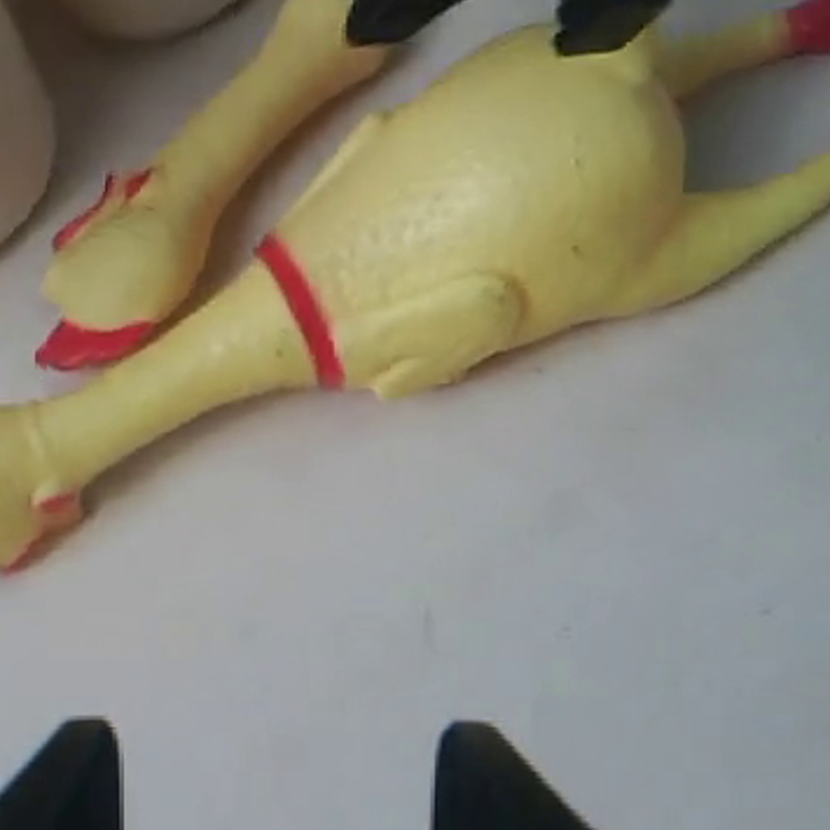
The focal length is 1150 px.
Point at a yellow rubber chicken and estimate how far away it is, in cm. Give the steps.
Location: (508, 209)
Endpoints: (347, 139), (445, 382)
Size in pixels = √((445 - 347)² + (382 - 139)²) = 262 px
True size ≈ 7.8 cm
Distance = focal length × true size / size in pixels = 1150 × 7.8 / 262 = 34.2 cm
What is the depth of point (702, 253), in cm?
34.2
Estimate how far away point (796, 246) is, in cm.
35.8
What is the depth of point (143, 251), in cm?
37.6
